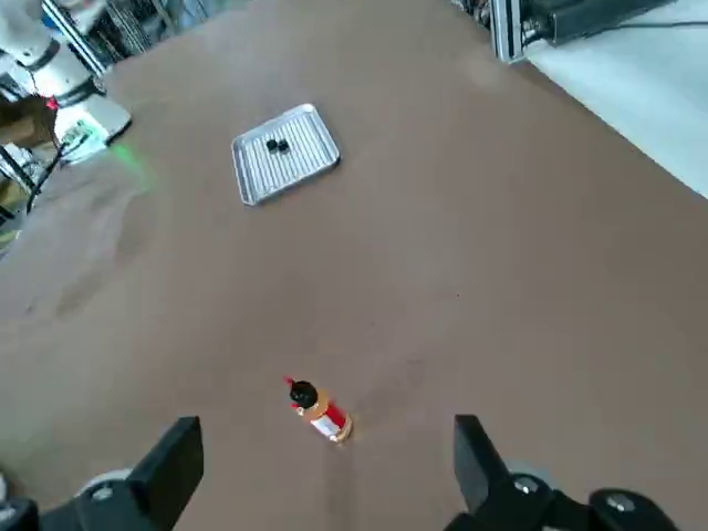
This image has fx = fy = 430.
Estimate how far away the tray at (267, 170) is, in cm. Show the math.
Real size ≈ 20.0 cm
Edges: (237, 174), (328, 130)
Size in pixels = √((328 − 237)² + (174 − 130)²) = 101 px
Depth = focal length × real size ÷ size in pixels = 430 × 20.0 ÷ 101 = 85.1 cm
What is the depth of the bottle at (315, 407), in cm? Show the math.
Real size ≈ 3.2 cm
Edges: (305, 420), (327, 395)
Size in pixels = √((327 − 305)² + (420 − 395)²) = 33 px
Depth = focal length × real size ÷ size in pixels = 430 × 3.2 ÷ 33 = 41.7 cm
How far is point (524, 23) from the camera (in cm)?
81.4
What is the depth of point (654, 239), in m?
0.487
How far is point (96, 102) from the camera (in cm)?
115.9
